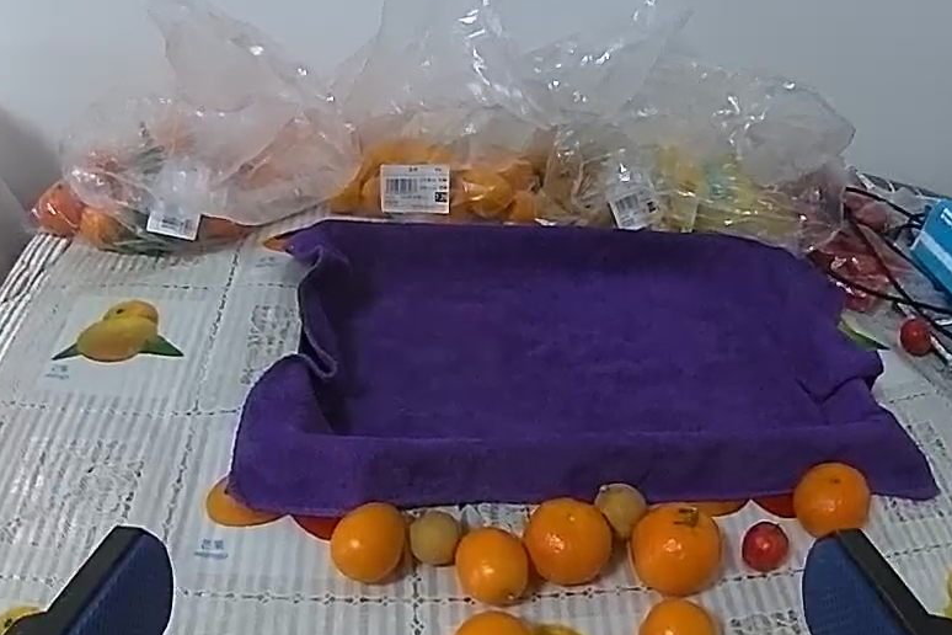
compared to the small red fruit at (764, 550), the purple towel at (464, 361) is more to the left in this shot.
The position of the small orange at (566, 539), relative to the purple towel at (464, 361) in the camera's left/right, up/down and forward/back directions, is 5.0 centimeters to the right, 7.3 centimeters down and 12.8 centimeters back.
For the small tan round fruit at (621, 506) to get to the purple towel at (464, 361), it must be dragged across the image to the left.
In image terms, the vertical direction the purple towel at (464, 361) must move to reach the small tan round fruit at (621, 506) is down.
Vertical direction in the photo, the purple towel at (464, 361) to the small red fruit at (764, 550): down.
